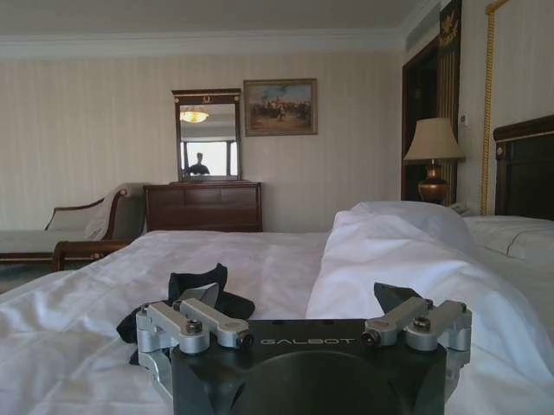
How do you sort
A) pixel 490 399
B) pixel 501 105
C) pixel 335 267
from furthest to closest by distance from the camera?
pixel 501 105 > pixel 335 267 > pixel 490 399

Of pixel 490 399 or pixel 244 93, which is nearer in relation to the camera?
pixel 490 399

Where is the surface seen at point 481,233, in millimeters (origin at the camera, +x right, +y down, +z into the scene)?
(969, 99, 1614)

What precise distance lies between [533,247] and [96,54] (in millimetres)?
4190

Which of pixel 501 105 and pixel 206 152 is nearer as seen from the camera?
pixel 501 105

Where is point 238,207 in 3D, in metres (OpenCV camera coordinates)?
(-0.387, -0.042, 3.337)

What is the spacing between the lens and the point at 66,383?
19.98 inches

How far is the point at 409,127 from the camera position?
3.609 metres

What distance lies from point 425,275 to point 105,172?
4.044m

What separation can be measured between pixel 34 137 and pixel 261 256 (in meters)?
3.730

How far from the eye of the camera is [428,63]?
10.758ft

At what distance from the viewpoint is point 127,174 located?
378.0 cm

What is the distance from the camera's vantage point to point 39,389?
488 millimetres

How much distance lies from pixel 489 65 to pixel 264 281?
218.8 centimetres

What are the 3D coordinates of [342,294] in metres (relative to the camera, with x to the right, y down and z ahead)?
(0.077, 0.099, 0.411)

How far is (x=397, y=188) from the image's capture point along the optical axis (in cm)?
381.4

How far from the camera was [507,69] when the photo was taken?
202.0 centimetres

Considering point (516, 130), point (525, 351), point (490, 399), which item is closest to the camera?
point (490, 399)

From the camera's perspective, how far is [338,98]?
372.1cm

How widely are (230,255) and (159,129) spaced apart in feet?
9.527

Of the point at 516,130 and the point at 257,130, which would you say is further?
the point at 257,130

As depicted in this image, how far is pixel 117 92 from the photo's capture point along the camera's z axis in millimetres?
3692

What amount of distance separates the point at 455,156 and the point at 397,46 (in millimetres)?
1924
